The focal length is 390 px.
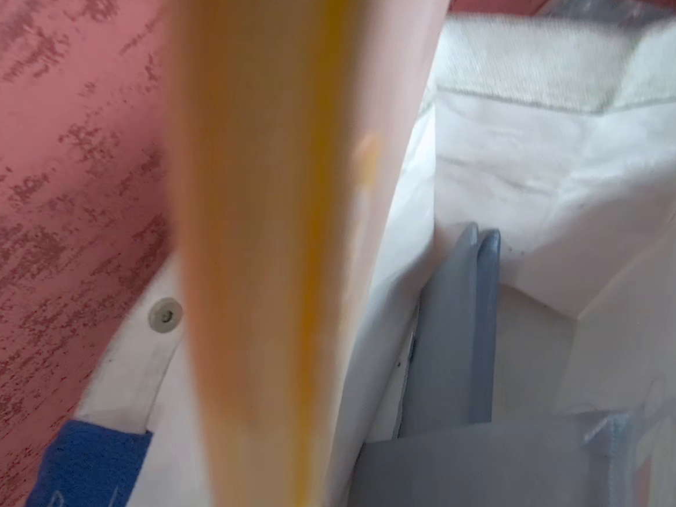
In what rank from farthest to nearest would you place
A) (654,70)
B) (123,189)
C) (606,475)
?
(123,189), (654,70), (606,475)

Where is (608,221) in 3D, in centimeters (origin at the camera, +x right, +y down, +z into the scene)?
(13.3, -1.4, 21.2)

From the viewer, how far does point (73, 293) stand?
0.265 m

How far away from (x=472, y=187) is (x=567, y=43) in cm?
8.0

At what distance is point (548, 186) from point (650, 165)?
0.037 meters

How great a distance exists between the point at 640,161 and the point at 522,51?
0.236 ft

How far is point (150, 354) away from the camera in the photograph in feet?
0.510

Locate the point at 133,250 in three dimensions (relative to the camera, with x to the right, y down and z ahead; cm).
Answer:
(-15.6, -0.1, 28.3)

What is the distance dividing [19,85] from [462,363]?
0.877ft

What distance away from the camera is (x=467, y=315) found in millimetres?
233

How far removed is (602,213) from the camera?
8.23 inches

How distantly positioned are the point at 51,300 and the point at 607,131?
1.076 ft

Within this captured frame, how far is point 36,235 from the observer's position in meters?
0.226

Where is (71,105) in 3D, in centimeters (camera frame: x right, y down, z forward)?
(-14.6, -7.5, 20.6)

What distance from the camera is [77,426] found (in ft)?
0.423

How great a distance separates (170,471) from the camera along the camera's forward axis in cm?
16.0

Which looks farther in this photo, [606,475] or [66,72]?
[66,72]

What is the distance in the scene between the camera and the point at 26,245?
0.737 ft

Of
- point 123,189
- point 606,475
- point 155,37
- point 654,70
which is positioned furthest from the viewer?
point 123,189

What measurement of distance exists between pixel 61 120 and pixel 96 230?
2.83 inches

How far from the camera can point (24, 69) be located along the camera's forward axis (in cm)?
18.4

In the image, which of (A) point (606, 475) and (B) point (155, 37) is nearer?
(A) point (606, 475)

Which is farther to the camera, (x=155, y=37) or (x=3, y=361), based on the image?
(x=3, y=361)
